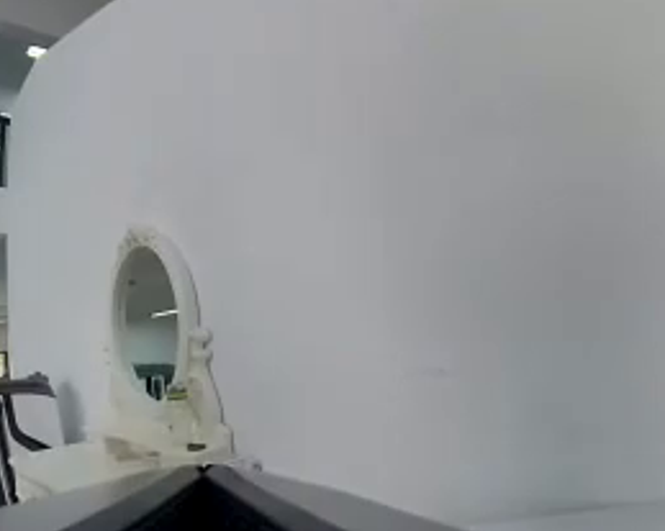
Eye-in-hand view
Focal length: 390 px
What's the depth to the spot at (229, 8), in centimeters?
=> 109.4 centimetres
Distance of the spot at (93, 388) from the lens, in centimeters?
=> 143.4 centimetres
Which object, the spot at (358, 126) or the spot at (540, 424), has more distance to the camera?
=> The spot at (358, 126)
